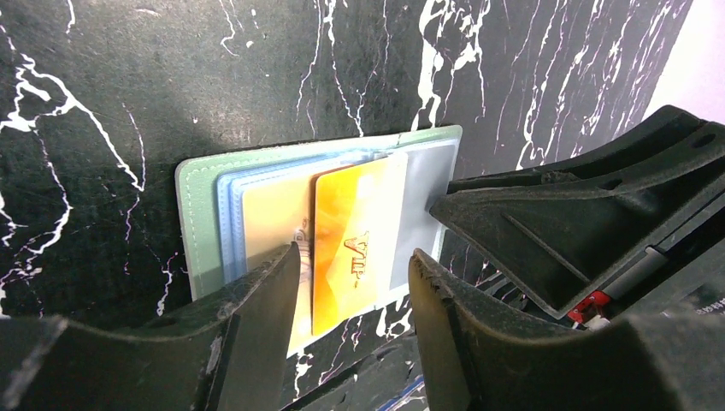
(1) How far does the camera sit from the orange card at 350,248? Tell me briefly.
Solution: It's about 173 millimetres away.
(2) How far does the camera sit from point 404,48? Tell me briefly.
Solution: It's about 162 millimetres away.
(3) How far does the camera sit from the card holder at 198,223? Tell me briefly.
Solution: It's about 126 millimetres away.
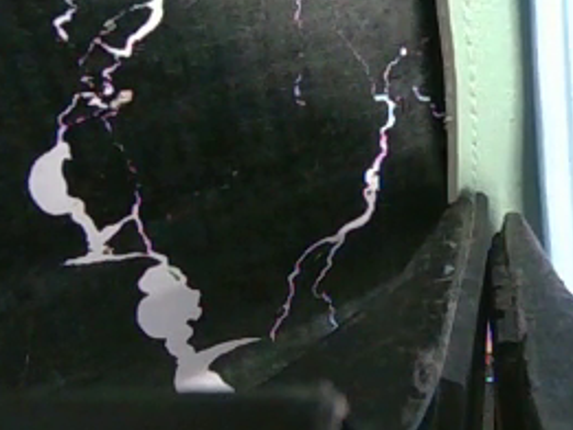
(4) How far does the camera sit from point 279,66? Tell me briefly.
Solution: It's about 123 millimetres away.
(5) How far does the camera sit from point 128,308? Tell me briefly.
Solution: It's about 136 millimetres away.
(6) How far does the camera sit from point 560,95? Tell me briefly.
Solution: It's about 134 millimetres away.
